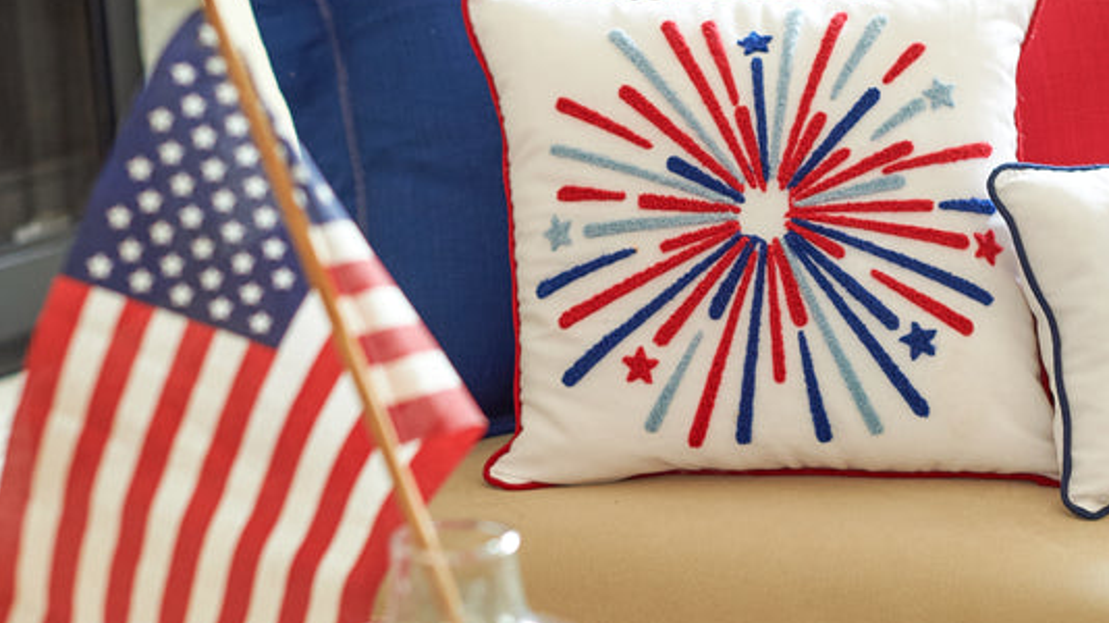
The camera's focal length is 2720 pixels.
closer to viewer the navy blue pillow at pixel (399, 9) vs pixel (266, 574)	Pixel (266, 574).
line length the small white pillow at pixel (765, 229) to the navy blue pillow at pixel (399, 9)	0.39 metres.
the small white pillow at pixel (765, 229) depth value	2.19 metres.
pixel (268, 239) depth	1.67 metres.
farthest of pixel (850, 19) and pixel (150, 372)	Pixel (850, 19).
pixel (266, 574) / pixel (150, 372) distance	0.15 metres.
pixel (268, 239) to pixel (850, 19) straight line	0.72 metres.
